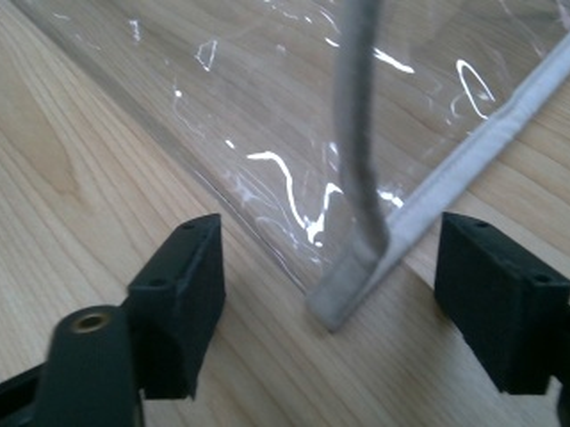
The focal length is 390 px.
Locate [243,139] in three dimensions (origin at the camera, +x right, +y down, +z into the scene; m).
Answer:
(-0.015, -0.026, 0.137)

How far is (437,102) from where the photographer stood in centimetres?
14.6

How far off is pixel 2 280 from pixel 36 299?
1.2 centimetres

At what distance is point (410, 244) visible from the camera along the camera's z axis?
0.115m

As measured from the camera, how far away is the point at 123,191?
4.94 inches

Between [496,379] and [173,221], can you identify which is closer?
[496,379]

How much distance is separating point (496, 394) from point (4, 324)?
0.418 ft

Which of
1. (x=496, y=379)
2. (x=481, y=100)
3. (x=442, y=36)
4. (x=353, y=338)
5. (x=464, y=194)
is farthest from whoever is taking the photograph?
(x=442, y=36)

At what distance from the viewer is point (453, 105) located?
0.145 metres

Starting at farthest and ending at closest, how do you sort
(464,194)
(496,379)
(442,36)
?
(442,36)
(464,194)
(496,379)

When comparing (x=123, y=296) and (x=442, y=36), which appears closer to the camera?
(x=123, y=296)

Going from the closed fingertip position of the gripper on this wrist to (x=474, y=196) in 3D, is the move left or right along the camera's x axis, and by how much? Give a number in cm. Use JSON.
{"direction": "right", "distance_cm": 4.9}

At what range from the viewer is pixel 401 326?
0.338 ft

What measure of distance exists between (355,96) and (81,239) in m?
0.104

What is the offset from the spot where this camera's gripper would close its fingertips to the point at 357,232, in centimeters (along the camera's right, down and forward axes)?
(0.9, -0.1, 0.5)

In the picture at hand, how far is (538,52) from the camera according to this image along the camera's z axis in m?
0.160

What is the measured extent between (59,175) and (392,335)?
0.377ft

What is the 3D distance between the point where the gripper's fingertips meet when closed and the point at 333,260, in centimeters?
0.8

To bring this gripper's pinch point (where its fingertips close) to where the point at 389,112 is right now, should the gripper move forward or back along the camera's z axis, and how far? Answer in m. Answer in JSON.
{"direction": "forward", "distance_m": 0.031}

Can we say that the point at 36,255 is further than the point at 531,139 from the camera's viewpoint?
No

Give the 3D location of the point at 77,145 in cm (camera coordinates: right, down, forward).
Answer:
(-7.1, -2.4, 13.5)

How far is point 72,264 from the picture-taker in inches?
4.43

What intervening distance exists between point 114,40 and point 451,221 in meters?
0.154

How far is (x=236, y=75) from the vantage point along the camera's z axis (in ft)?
0.503

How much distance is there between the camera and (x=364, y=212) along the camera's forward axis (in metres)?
0.119

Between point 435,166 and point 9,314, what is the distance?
5.28 inches

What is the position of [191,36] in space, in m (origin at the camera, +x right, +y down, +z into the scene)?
(-0.040, -0.076, 0.166)
